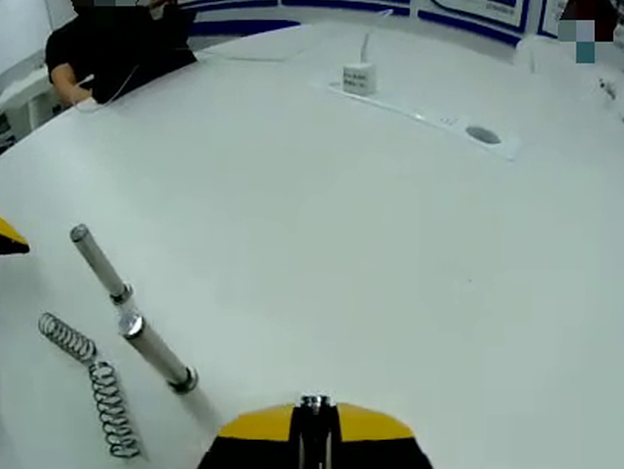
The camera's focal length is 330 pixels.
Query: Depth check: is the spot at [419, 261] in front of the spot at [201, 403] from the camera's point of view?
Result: Nope.
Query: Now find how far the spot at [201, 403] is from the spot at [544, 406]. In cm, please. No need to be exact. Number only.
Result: 18
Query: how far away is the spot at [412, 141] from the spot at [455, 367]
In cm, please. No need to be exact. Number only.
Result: 23
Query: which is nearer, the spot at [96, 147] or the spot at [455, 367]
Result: spot at [455, 367]
